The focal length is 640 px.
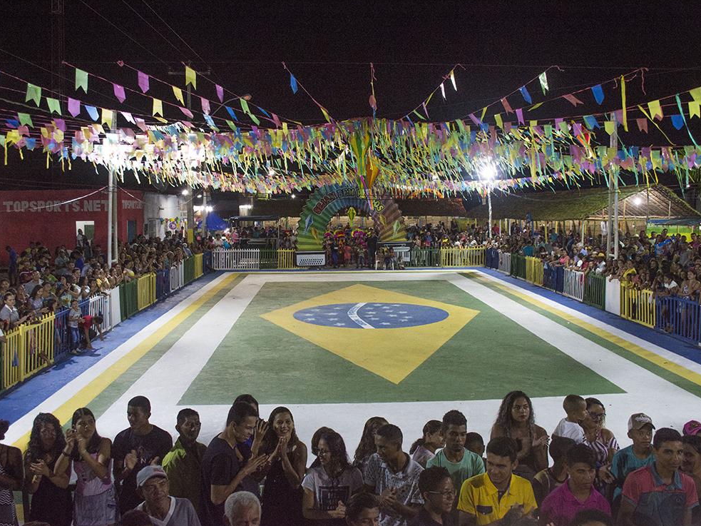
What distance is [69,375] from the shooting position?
1053cm

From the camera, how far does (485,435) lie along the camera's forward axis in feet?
25.2

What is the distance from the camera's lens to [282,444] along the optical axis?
4532 millimetres

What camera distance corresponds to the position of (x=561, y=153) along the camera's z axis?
18.7m

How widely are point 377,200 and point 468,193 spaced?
83.1ft

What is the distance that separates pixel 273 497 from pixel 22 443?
454 centimetres

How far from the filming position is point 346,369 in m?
11.0

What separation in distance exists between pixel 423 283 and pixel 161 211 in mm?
18789

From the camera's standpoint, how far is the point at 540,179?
2222cm

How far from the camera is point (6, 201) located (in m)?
27.2

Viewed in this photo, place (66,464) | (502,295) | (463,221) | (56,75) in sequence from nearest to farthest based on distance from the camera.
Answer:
(66,464) < (502,295) < (56,75) < (463,221)

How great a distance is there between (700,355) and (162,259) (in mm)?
14927

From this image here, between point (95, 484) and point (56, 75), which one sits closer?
point (95, 484)

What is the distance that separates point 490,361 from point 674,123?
21.0 ft

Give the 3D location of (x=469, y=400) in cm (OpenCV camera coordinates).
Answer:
(171, 198, 918)

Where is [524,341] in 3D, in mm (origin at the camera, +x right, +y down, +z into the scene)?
(3589, 1618, 13183)

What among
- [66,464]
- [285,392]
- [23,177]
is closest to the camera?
[66,464]

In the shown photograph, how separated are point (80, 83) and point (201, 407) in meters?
5.60

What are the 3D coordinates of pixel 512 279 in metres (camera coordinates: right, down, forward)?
(6.07, 0.61, 23.95)

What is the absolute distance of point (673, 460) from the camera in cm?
425

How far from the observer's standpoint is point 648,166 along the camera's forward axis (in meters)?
18.6

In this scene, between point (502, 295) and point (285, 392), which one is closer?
point (285, 392)

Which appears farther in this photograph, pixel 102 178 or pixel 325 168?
pixel 102 178
